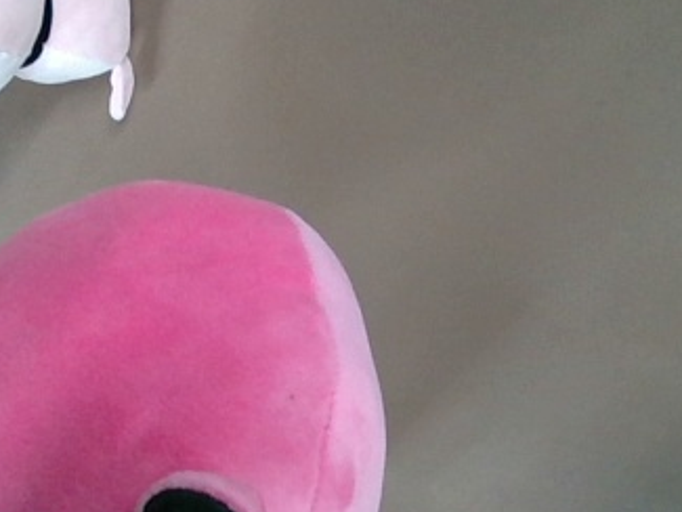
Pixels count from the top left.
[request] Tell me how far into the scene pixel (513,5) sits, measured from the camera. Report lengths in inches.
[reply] 20 inches.
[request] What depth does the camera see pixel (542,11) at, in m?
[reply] 0.51 meters.
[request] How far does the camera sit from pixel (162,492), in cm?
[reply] 14 centimeters.
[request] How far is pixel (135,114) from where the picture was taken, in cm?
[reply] 50 centimeters.
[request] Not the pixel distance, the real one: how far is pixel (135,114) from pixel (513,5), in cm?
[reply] 24 centimeters.
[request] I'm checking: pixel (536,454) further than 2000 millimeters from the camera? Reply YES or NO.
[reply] NO.
